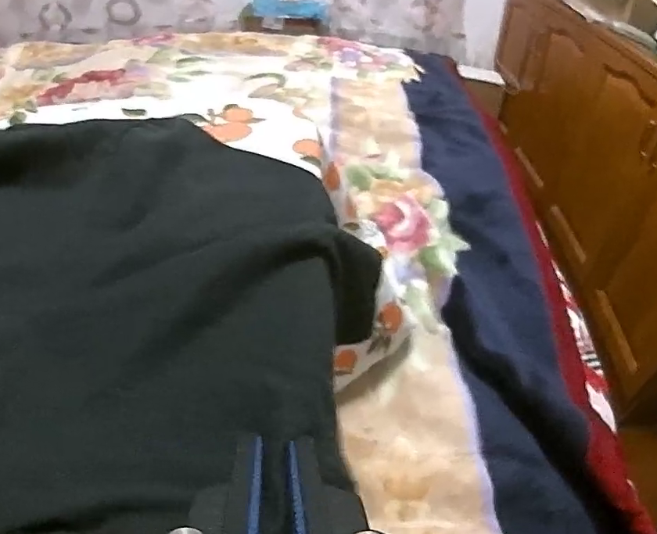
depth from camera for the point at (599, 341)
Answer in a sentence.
The point at (599, 341) is at a depth of 118.2 cm.
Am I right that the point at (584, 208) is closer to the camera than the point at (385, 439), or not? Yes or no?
no
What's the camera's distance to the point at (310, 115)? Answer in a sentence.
The point at (310, 115) lies at roughly 91.2 cm from the camera.
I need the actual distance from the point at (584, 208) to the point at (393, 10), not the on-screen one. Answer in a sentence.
The distance separating the point at (584, 208) and the point at (393, 10) is roughly 108.0 cm.
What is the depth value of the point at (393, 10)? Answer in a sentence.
In this image, the depth of the point at (393, 10) is roughly 175.5 cm.
